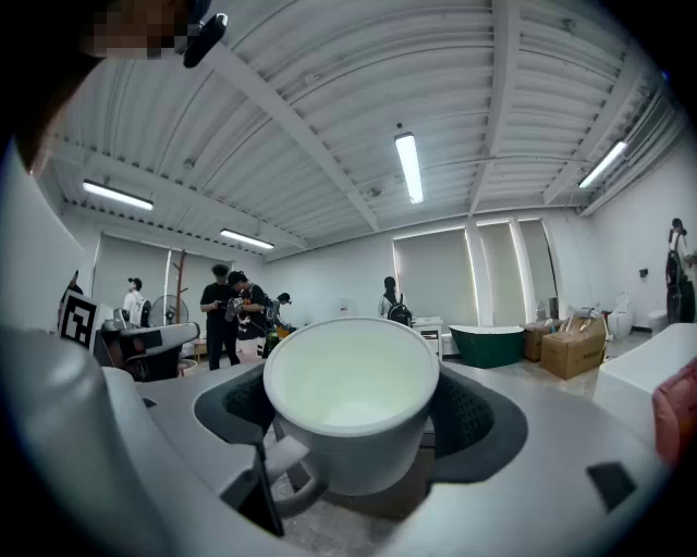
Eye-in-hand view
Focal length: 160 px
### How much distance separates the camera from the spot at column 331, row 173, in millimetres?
about 2018 millimetres

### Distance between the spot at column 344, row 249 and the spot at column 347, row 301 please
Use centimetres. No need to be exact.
about 146 centimetres

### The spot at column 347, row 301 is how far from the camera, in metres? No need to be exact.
about 4.35 metres

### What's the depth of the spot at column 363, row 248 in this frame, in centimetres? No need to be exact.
about 436 centimetres

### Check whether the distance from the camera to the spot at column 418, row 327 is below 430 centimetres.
yes

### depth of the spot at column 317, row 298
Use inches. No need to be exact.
about 187 inches

